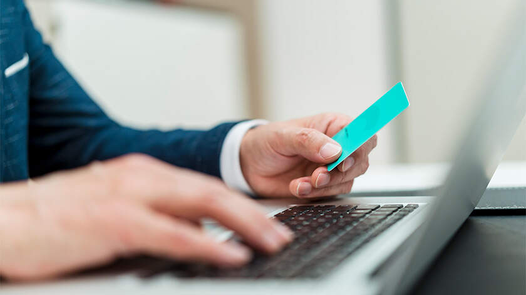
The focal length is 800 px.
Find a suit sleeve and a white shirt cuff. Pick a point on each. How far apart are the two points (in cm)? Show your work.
Suit sleeve: at (93, 129), depth ≈ 93.4 cm
White shirt cuff: at (233, 156), depth ≈ 81.4 cm
Difference across the image ≈ 17.0 cm
Depth difference = 93.4 − 81.4 = 12.0 cm
Distance = √(difference across the image² + depth difference²) = √(17.0² + 12.0²) = 20.8 cm
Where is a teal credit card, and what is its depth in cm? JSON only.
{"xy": [370, 122], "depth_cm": 66.3}
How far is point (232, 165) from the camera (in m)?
0.815
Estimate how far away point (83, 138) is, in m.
0.933
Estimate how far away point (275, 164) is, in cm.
79.9
